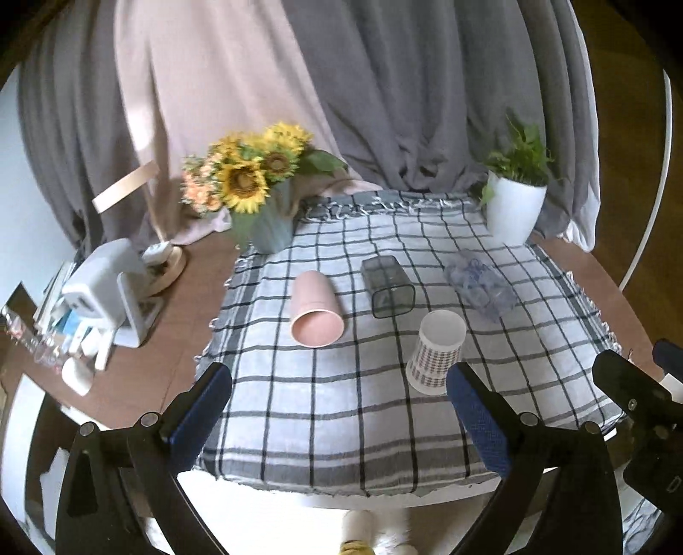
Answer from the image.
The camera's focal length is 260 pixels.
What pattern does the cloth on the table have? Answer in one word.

Checked

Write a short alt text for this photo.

Robot grippers reach toward a table with a checked cloth, several cups, a vase of sunflowers and a potted plant.

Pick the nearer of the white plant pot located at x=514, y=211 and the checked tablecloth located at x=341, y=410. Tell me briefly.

The checked tablecloth is nearer the lens.

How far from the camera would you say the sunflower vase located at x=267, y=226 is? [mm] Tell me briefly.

I'd say 510 millimeters.

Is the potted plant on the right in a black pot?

No, the pot is white.

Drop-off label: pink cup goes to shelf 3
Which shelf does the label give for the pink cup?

Shelf 3

